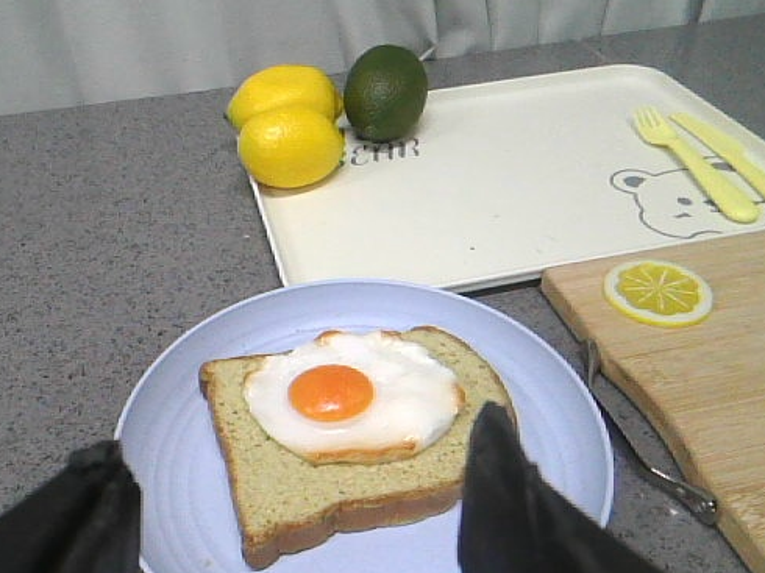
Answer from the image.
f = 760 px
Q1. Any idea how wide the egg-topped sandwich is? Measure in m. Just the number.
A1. 0.138

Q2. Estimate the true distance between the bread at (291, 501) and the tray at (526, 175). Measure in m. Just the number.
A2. 0.351

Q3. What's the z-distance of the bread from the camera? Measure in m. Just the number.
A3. 0.329

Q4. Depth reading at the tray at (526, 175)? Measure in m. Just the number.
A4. 0.572

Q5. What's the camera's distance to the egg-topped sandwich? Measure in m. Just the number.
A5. 0.346

